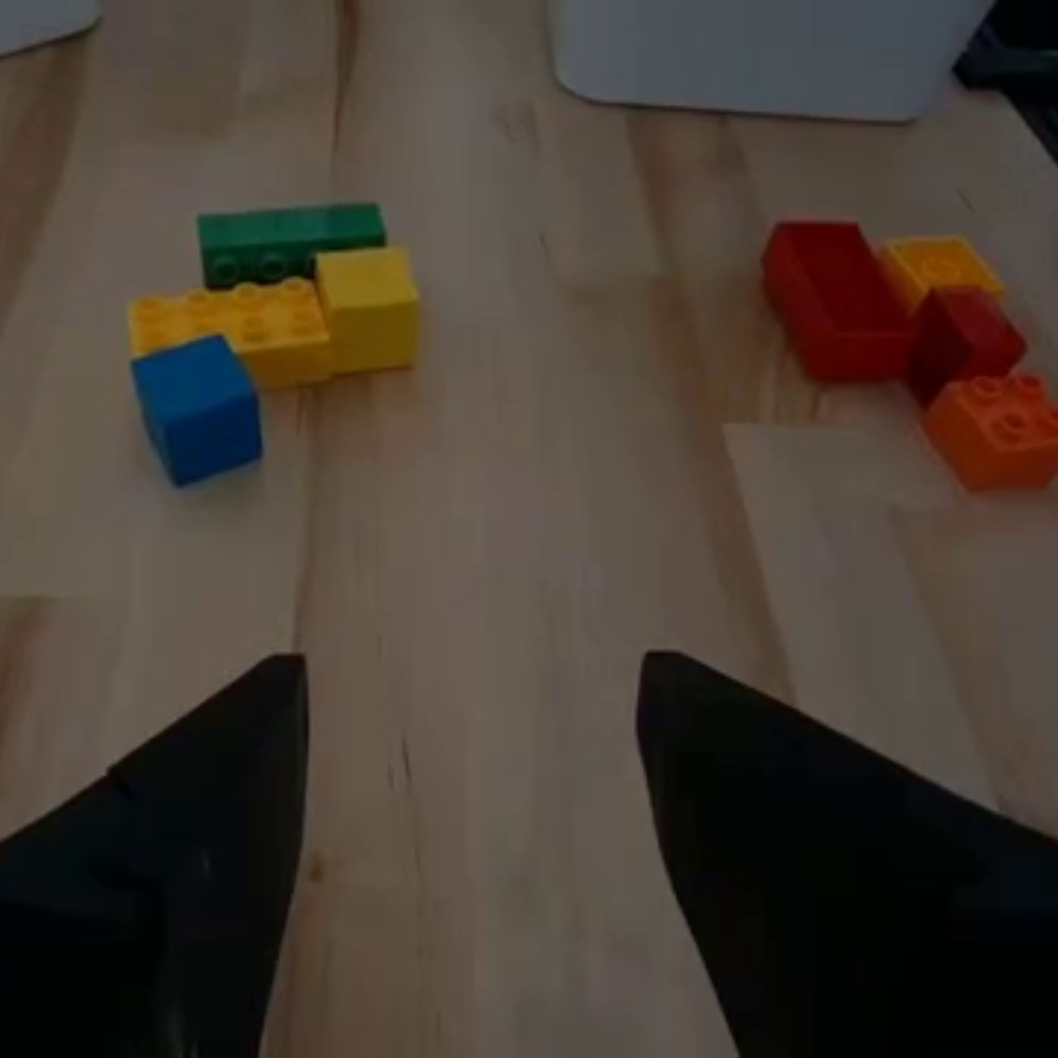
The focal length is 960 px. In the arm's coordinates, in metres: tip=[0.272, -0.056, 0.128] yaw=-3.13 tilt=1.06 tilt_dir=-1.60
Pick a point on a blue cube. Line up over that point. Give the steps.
Blue cube: at (195, 386)
Where the gripper would land: (401, 1016)
Error right in the picture ≈ -0.063 m
Error up in the picture ≈ 0.161 m
Picture right, in the arm's axes = (cos(yaw), sin(yaw)) = (cos(-3.13), sin(-3.13)) = (-1.000, -0.012)
Picture up, in the arm's axes = (-sin(yaw), cos(yaw)) = (0.012, -1.000)
Move = error right × picture right + error up × picture up = -0.063 × (-1.000, -0.012) + 0.161 × (0.012, -1.000) = (0.065, -0.160) m
New position = tip + move = (0.272, -0.056) + (0.065, -0.160) = (0.337, -0.216) m
Distance to move = √(0.065² + (-0.160)²) = 0.173 m
Lined up before the move (within 0.02 m)? 0.173 ≥ 0.02, so no
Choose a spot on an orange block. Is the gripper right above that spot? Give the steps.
Orange block: at (1006, 436)
Where the gripper would land: (401, 1016)
Error right in the picture ≈ 0.190 m
Error up in the picture ≈ 0.162 m
Picture right, in the arm's axes = (cos(yaw), sin(yaw)) = (cos(-3.13), sin(-3.13)) = (-1.000, -0.012)
Picture up, in the arm's axes = (-sin(yaw), cos(yaw)) = (0.012, -1.000)
Move = error right × picture right + error up × picture up = 0.190 × (-1.000, -0.012) + 0.162 × (0.012, -1.000) = (-0.188, -0.164) m
New position = tip + move = (0.272, -0.056) + (-0.188, -0.164) = (0.084, -0.220) m
Distance to move = √((-0.188)² + (-0.164)²) = 0.249 m
Lined up (within 0.02 m)? 0.249 ≥ 0.02, so no
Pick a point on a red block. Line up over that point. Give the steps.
Red block: at (830, 289)
Where the gripper would land: (401, 1016)
Error right in the picture ≈ 0.150 m
Error up in the picture ≈ 0.227 m
Picture right, in the arm's axes = (cos(yaw), sin(yaw)) = (cos(-3.13), sin(-3.13)) = (-1.000, -0.012)
Picture up, in the arm's axes = (-sin(yaw), cos(yaw)) = (0.012, -1.000)
Move = error right × picture right + error up × picture up = 0.150 × (-1.000, -0.012) + 0.227 × (0.012, -1.000) = (-0.147, -0.229) m
New position = tip + move = (0.272, -0.056) + (-0.147, -0.229) = (0.125, -0.285) m
Distance to move = √((-0.147)² + (-0.229)²) = 0.272 m
Lined up before the move (within 0.02 m)? 0.272 ≥ 0.02, so no
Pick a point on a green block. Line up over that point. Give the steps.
Green block: at (260, 248)
Where the gripper would land: (401, 1016)
Error right in the picture ≈ -0.049 m
Error up in the picture ≈ 0.229 m
Picture right, in the arm's axes = (cos(yaw), sin(yaw)) = (cos(-3.13), sin(-3.13)) = (-1.000, -0.012)
Picture up, in the arm's axes = (-sin(yaw), cos(yaw)) = (0.012, -1.000)
Move = error right × picture right + error up × picture up = -0.049 × (-1.000, -0.012) + 0.229 × (0.012, -1.000) = (0.052, -0.228) m
New position = tip + move = (0.272, -0.056) + (0.052, -0.228) = (0.324, -0.284) m
Distance to move = √(0.052² + (-0.228)²) = 0.234 m
Lined up before the move (within 0.02 m)? 0.234 ≥ 0.02, so no
